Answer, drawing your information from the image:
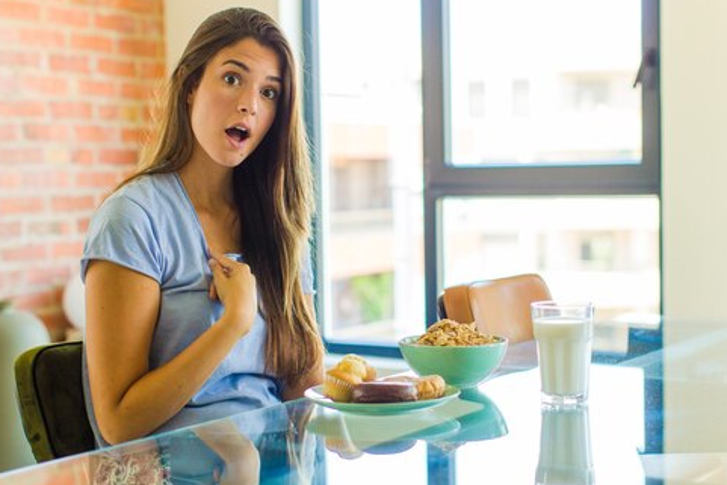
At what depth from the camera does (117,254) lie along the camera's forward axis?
5.76 ft

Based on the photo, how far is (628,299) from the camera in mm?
3412

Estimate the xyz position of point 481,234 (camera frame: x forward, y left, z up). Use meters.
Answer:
(3.64, -0.36, 0.02)

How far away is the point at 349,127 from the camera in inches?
155

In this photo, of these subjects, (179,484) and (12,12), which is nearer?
(179,484)

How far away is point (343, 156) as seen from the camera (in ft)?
13.0

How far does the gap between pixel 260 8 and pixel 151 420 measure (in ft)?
7.67

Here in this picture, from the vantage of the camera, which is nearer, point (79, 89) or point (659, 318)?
point (659, 318)

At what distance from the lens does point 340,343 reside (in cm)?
392

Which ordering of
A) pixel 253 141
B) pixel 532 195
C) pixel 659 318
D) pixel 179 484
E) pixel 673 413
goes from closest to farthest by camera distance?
pixel 179 484 → pixel 673 413 → pixel 253 141 → pixel 659 318 → pixel 532 195

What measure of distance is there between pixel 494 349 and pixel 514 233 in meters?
2.05

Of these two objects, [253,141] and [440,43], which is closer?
[253,141]

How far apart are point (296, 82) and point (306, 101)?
188 centimetres

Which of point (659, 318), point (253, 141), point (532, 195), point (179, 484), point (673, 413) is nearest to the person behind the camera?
point (179, 484)

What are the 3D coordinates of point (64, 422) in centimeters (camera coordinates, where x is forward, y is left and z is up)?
(179, 45, -27)

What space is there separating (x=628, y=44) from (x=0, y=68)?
5.91 ft

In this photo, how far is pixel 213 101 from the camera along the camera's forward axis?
1.93 metres

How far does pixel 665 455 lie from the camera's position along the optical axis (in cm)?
123

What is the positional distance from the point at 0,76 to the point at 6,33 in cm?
13

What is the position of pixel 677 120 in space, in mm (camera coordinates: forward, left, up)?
(3056, -818, 319)

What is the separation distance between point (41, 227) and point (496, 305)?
1.78 metres

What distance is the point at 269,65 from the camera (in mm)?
1983

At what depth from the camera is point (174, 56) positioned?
399 centimetres
